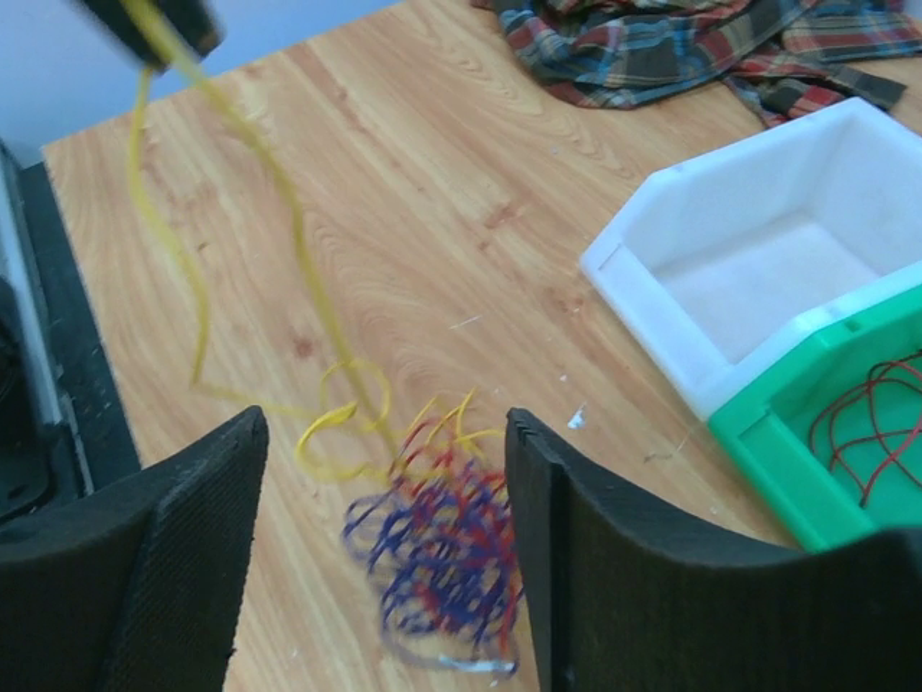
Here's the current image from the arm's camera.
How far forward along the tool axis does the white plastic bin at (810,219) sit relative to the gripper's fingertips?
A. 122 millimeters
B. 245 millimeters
B
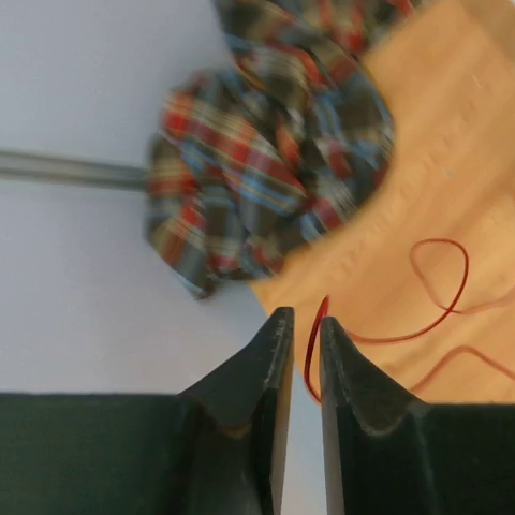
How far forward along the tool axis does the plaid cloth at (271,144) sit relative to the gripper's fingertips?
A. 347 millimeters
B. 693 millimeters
A
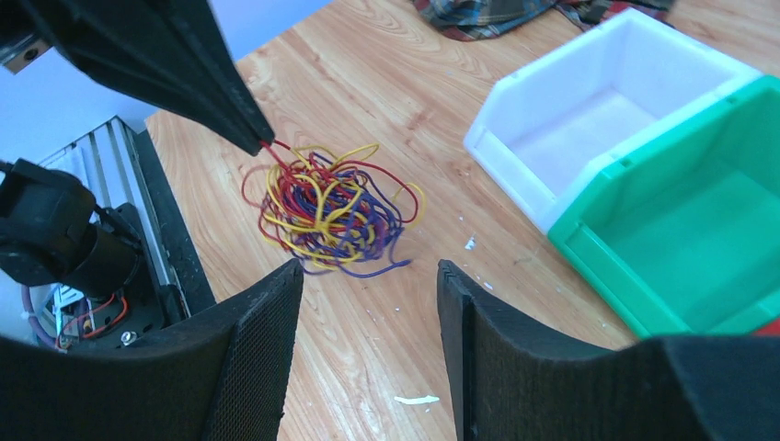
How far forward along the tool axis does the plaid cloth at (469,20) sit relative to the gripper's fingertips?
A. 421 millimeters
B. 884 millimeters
A
